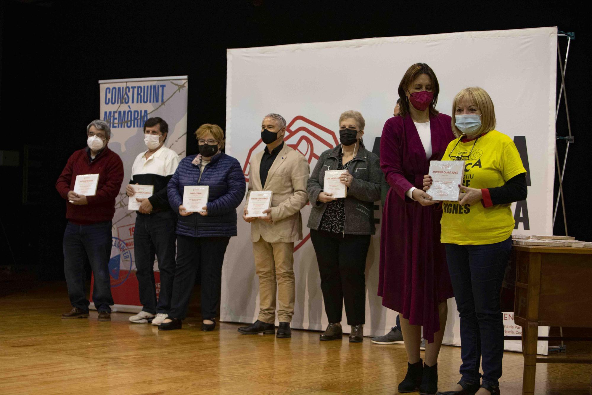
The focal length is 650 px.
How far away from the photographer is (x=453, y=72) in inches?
178

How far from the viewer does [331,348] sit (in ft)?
14.1

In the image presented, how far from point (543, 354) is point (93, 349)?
9.36ft

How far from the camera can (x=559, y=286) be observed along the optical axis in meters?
2.84

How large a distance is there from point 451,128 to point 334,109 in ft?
6.29

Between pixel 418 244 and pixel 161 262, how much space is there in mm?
2718

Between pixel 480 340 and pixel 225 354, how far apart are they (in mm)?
1628

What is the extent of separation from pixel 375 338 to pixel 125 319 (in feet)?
6.99

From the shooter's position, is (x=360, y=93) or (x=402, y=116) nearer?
(x=402, y=116)

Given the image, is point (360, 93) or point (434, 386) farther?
point (360, 93)

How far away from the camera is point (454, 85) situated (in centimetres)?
452

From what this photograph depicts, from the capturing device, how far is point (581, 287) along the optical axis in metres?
2.85

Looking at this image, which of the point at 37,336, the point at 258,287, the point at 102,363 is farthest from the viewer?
the point at 258,287

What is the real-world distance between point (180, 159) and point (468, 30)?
2592mm

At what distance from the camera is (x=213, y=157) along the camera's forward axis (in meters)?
4.99

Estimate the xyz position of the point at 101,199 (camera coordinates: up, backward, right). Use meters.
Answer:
(-0.02, -5.21, -1.55)

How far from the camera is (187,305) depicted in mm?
4922

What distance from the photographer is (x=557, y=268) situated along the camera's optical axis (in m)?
2.85

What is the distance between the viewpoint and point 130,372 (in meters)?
3.35

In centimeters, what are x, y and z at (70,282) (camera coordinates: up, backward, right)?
(-69, -533, -184)

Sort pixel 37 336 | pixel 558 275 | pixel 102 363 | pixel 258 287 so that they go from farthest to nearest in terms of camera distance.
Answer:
pixel 258 287 → pixel 37 336 → pixel 102 363 → pixel 558 275

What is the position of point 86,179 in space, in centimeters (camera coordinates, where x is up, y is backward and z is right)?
(14, -521, -168)

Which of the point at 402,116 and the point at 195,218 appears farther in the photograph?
the point at 195,218
